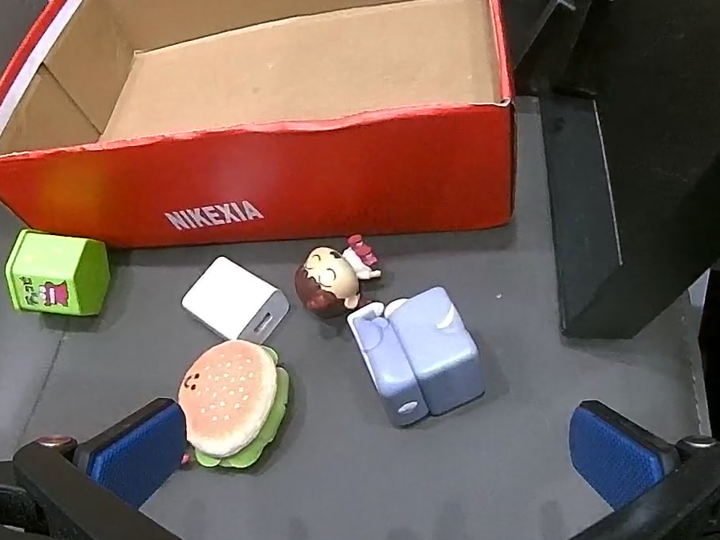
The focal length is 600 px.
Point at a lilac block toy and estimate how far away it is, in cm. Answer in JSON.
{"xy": [424, 356], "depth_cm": 24.9}
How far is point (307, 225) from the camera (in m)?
0.333
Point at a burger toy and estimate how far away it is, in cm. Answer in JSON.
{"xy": [235, 395], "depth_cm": 27.0}
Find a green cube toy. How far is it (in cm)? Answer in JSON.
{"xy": [58, 274], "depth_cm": 32.3}
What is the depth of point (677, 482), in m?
0.074
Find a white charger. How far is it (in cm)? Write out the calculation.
Position in the image: (235, 298)
Edges: (217, 334), (255, 275)
Span in pixels = sqrt((255 - 217)^2 + (334 - 275)^2) = 70 px
Actual span: about 3.8 cm
Distance = focal length * actual span / span in pixels = 600 * 3.8 / 70 = 32.6 cm
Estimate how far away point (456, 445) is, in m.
0.269
